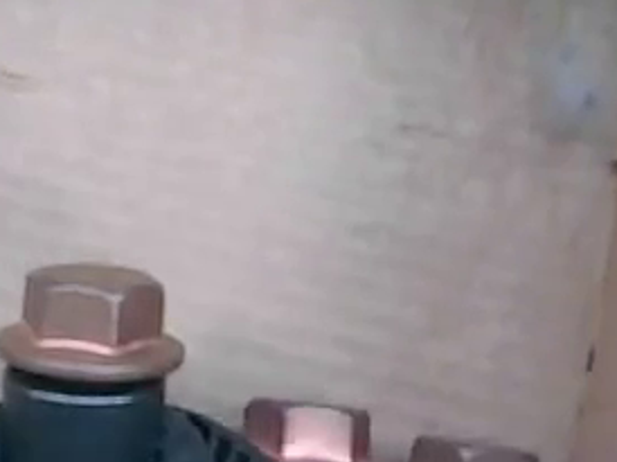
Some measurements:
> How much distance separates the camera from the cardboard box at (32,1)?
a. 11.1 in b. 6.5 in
b
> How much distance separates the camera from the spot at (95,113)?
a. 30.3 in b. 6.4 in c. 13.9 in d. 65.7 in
b
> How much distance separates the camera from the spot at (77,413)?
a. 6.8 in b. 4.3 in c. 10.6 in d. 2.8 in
b
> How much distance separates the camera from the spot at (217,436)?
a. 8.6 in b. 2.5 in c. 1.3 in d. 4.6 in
d
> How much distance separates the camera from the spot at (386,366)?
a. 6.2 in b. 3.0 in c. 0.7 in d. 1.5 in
a
